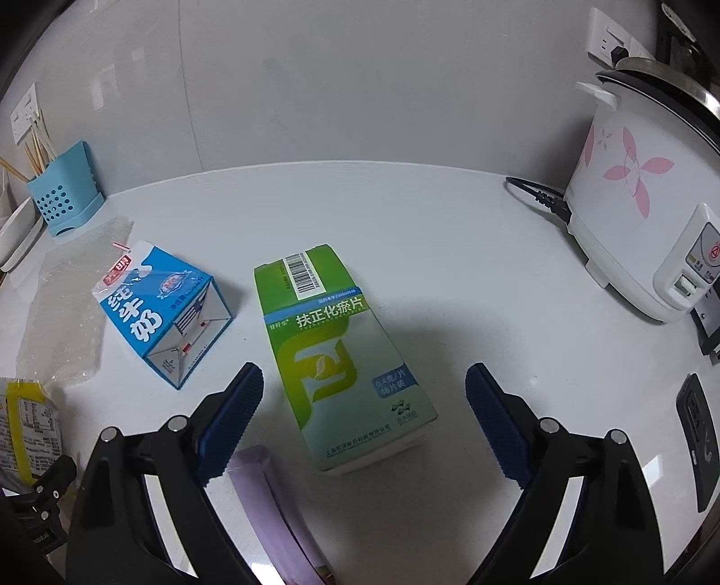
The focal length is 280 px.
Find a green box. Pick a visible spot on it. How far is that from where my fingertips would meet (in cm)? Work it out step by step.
Where the fingertips would meet: pixel (369, 369), depth ≈ 12.9 cm
Green box: pixel (342, 360), depth ≈ 10.8 cm
Forward = object depth - fingertip depth = 10.8 - 12.9 = -2.1 cm
Right of the fingertips ≈ -1.1 cm
Down from the fingertips ≈ -1.0 cm
Total distance = sqrt(forward^2 + right^2 + down^2) = sqrt((-2.1)^2 + (-1.1)^2 + (-1.0)^2) = 2.6 cm
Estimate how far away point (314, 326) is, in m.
0.119
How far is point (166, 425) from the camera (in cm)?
6.1
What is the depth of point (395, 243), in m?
0.229
